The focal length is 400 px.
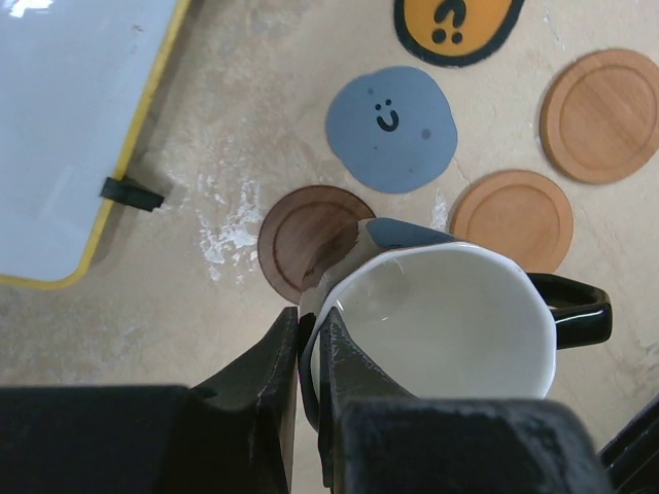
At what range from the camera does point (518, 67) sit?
0.271 m

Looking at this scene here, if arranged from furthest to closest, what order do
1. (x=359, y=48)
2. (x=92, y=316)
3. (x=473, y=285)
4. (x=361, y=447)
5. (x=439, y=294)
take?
(x=92, y=316)
(x=359, y=48)
(x=439, y=294)
(x=473, y=285)
(x=361, y=447)

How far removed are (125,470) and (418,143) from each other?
27.4cm

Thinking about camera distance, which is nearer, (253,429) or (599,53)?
(253,429)

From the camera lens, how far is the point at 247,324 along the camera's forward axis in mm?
303

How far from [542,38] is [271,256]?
0.780 feet

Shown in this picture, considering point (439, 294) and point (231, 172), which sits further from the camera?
point (231, 172)

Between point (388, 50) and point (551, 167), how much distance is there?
14.2 centimetres

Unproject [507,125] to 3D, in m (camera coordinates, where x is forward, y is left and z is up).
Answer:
(0.279, -0.121, 0.088)

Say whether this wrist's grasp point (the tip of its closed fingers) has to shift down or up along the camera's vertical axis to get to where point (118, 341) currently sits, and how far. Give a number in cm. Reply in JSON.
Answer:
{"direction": "down", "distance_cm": 4.4}

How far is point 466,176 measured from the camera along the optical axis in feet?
0.937

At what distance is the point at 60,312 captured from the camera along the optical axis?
0.295 m

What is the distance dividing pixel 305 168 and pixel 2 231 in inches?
7.24

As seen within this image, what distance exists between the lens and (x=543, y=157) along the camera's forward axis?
0.285m

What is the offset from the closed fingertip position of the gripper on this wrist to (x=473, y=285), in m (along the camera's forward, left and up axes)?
(0.006, -0.062, 0.011)

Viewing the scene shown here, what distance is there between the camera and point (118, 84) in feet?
0.748

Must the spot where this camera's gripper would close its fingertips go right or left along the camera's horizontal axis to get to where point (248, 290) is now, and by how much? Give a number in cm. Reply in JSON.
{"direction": "left", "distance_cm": 5.6}

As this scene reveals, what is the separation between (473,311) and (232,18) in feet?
0.767

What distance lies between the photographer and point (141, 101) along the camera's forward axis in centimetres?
23.7

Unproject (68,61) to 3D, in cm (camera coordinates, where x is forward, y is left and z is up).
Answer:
(21.2, 14.3, 10.2)

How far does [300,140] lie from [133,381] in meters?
0.225

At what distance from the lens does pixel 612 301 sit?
313 mm

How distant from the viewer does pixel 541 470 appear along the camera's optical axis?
0.029 metres

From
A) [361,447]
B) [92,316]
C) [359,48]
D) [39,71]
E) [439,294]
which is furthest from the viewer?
[92,316]

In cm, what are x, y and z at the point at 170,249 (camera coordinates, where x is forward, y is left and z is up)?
(28.8, 11.9, 0.1)

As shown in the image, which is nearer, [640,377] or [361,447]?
[361,447]

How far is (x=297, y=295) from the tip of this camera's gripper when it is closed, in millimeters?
145
